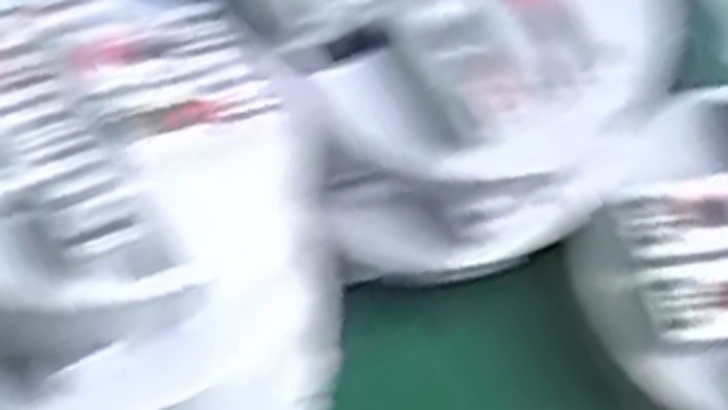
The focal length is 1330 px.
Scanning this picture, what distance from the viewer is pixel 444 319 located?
0.413m

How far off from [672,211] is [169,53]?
142 mm

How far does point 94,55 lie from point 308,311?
8.0 cm

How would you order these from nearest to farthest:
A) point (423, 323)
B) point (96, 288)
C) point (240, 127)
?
point (96, 288), point (240, 127), point (423, 323)

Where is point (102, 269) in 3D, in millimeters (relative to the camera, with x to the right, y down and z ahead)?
(-53, 13, 269)

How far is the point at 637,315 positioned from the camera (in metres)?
0.345

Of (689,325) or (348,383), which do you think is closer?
(689,325)

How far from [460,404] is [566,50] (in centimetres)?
12.9

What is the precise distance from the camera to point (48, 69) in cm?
30.0

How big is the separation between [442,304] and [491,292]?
1.6 centimetres

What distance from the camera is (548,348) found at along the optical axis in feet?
1.336

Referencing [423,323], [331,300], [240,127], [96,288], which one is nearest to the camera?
[96,288]

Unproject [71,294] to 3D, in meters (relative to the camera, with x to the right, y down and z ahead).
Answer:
(-0.059, 0.018, 0.269)

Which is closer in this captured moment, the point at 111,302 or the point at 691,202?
the point at 111,302

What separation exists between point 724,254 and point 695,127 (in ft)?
0.128

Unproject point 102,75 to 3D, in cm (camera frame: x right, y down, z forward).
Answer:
(-5.9, -2.9, 30.2)

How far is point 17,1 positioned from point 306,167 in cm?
8.0

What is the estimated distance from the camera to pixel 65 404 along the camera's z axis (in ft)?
0.921

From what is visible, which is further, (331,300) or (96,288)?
(331,300)

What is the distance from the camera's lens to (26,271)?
266 mm

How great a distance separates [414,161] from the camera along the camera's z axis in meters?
0.325

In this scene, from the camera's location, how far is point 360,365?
1.358 feet

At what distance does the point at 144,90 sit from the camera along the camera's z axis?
0.302 m
